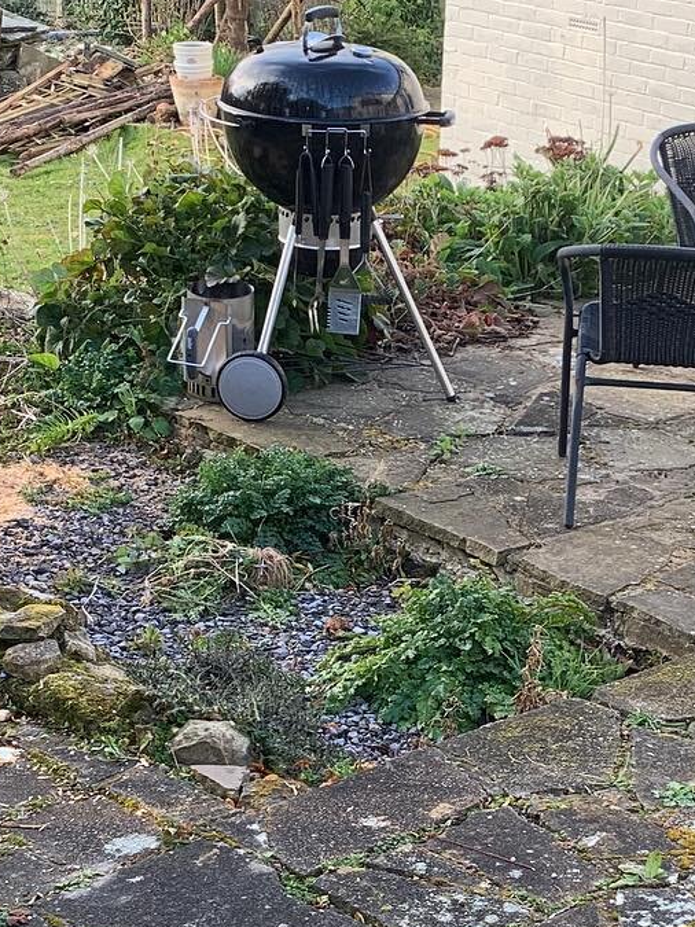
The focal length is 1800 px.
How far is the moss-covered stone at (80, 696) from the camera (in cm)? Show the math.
Edges: (27, 696), (149, 699)
Physical size ≈ 33.0 cm
Apparent size = √((149 − 27)² + (699 − 696)²) = 122 px
Depth = focal length × physical size / apparent size = 1800 × 33.0 / 122 = 486.9 cm
